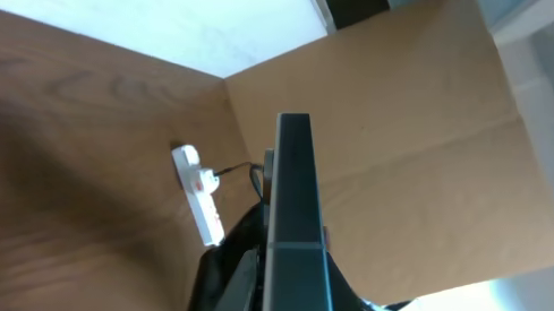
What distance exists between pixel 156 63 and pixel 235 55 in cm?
24.1

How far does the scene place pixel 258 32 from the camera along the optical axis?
85.5cm

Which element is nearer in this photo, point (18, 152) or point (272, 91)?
point (18, 152)

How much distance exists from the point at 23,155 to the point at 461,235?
39.51 inches

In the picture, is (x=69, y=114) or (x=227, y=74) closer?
(x=69, y=114)

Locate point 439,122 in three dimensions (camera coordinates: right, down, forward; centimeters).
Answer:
(45.0, -9.1, 99.1)

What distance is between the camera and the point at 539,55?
3.059 meters

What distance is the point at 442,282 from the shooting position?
102.1 centimetres

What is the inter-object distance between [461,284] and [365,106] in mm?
567

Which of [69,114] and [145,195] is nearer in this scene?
[69,114]

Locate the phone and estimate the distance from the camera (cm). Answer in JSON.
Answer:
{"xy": [296, 181], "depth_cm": 9.3}

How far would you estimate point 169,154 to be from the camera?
2.454 feet

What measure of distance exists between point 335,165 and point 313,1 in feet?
1.624

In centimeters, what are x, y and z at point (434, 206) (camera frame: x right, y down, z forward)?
(44.4, 14.3, 101.4)

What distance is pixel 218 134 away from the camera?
101.8cm

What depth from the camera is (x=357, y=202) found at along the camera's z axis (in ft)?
3.567

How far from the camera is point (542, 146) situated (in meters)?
3.125

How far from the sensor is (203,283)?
1.004 feet
